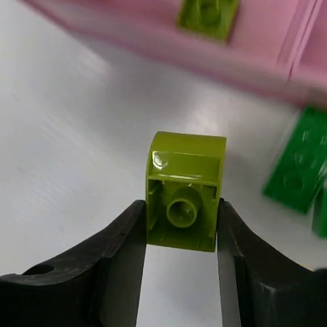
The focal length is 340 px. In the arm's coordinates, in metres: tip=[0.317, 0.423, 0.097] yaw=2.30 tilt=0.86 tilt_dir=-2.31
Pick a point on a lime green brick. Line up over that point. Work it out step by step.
Lime green brick: at (184, 187)
Spot straight below the gripper: (181, 209)
Error right in the image ≈ 0.003 m
Error up in the image ≈ 0.011 m
Image right, in the arm's axes = (cos(yaw), sin(yaw)) = (cos(2.30), sin(2.30)) = (-0.666, 0.746)
Image up, in the arm's axes = (-sin(yaw), cos(yaw)) = (-0.746, -0.666)
Move = error right * image right + error up * image up = 0.003 * (-0.666, 0.746) + 0.011 * (-0.746, -0.666) = (-0.010, -0.005) m
Goal = tip + move = (0.317, 0.423) + (-0.010, -0.005) = (0.307, 0.418) m
Distance to move = sqrt((-0.010)^2 + (-0.005)^2) = 0.011 m
Lined up before moving (within 0.02 m)? 0.011 < 0.02, so yes
